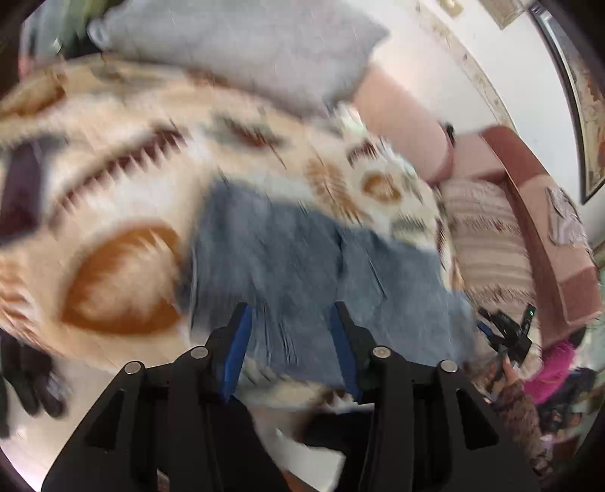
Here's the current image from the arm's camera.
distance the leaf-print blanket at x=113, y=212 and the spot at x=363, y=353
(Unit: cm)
25.0 cm

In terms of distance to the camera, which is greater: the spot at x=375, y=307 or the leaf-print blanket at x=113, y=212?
The spot at x=375, y=307

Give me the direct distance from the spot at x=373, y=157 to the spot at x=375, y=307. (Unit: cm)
44.3 cm

